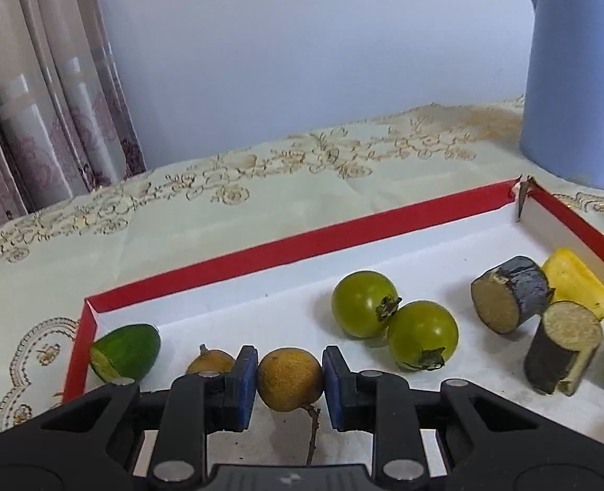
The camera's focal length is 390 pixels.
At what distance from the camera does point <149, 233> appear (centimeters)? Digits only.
33

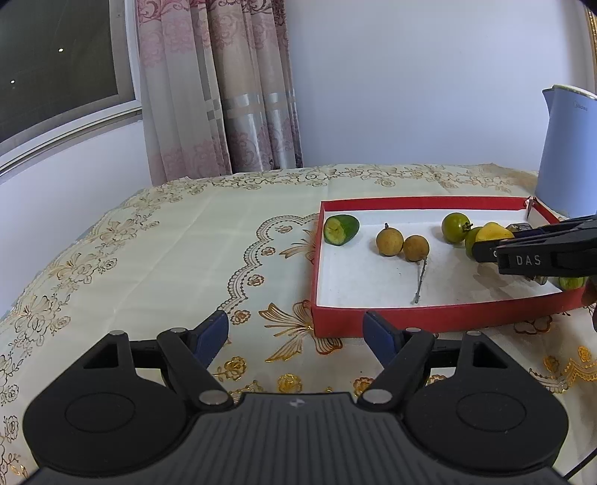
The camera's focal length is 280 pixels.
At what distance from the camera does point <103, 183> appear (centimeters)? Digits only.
72

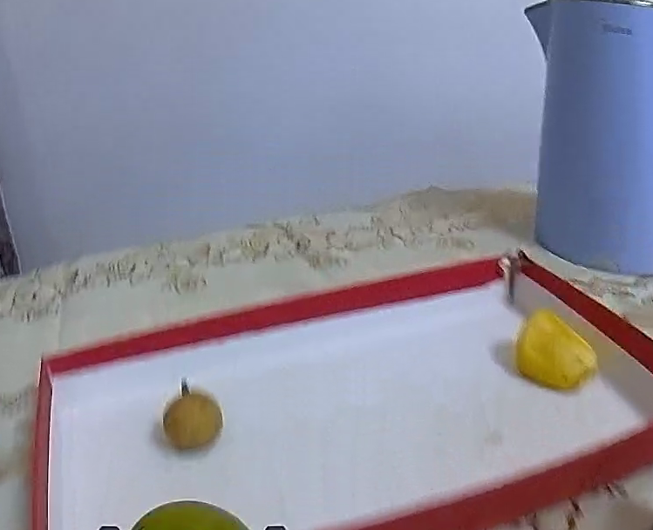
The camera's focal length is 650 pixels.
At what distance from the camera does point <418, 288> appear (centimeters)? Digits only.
42

